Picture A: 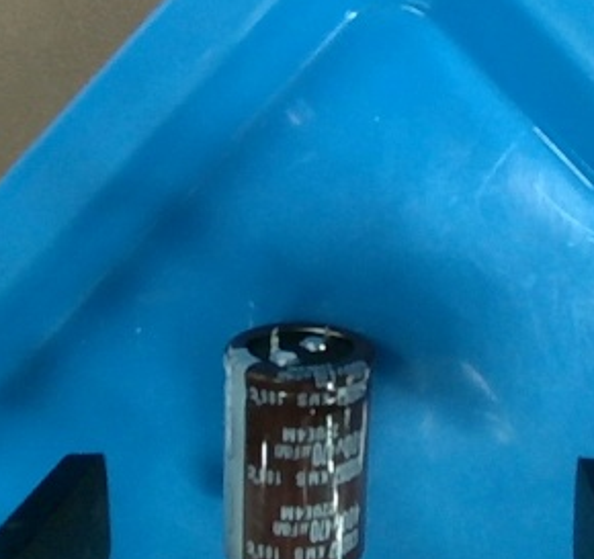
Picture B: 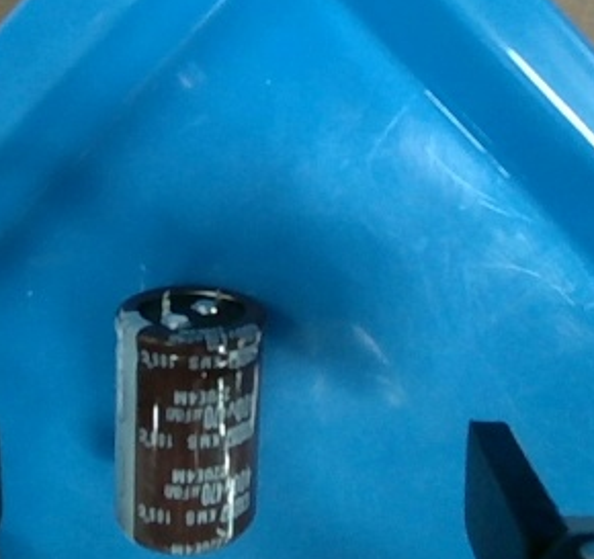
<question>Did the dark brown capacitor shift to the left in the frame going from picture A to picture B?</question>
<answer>yes</answer>
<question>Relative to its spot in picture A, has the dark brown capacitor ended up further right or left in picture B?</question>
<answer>left</answer>
